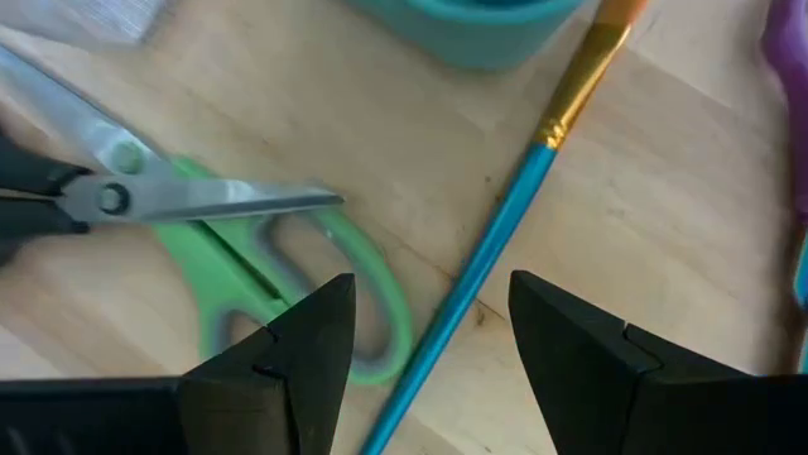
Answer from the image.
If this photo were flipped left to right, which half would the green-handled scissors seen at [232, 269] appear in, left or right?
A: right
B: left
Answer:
A
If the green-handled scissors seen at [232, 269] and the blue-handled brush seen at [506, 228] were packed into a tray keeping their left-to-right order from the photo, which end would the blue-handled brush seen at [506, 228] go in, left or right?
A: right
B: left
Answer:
A
